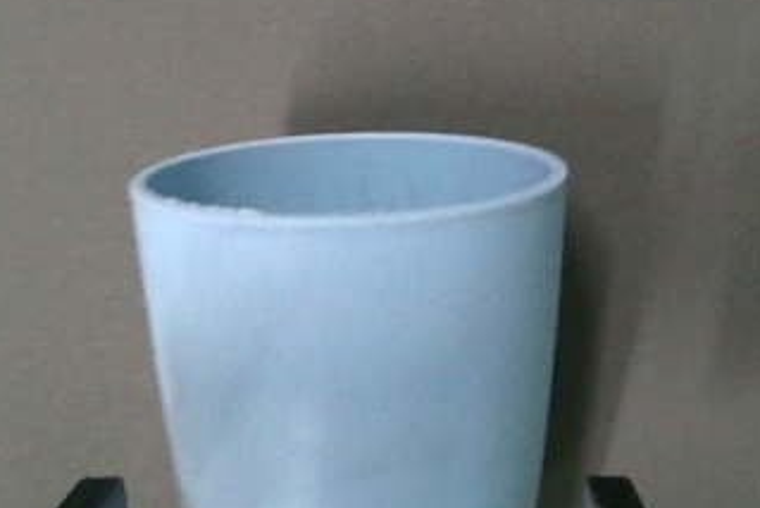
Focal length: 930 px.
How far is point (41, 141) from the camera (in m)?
0.23
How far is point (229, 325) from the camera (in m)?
0.15
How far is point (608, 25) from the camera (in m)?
0.20
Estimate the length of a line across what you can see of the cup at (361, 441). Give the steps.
Actual span ~ 7.0 cm
Edge pixels: (170, 441), (544, 441)
Apparent span = 544 - 170 = 374 px
